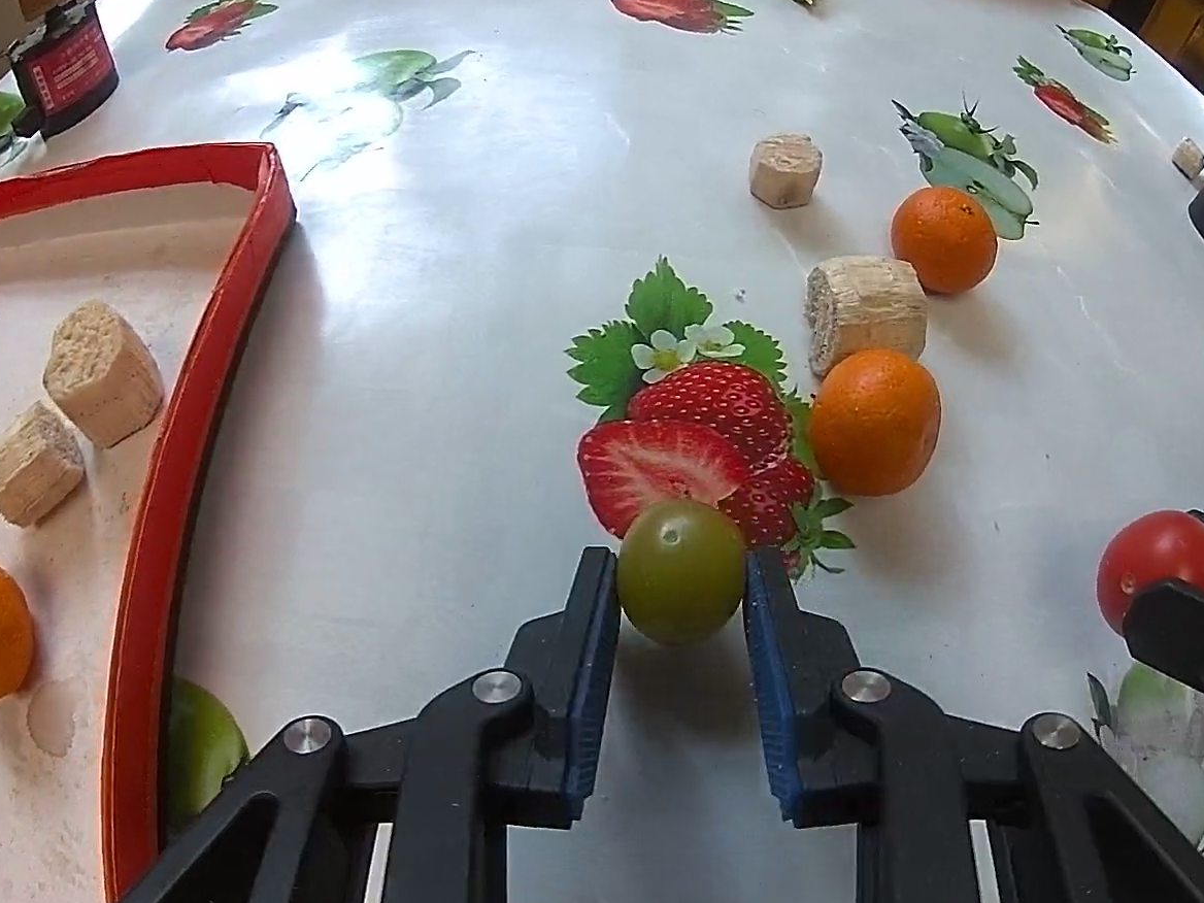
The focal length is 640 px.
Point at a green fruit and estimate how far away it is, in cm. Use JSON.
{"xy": [684, 552], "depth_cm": 11.2}
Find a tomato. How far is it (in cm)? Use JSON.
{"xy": [1160, 546], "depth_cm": 10.1}
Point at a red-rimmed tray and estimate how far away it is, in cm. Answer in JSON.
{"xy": [152, 179], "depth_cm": 14.8}
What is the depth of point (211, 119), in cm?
19.8
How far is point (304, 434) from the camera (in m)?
0.139
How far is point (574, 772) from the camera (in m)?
0.070
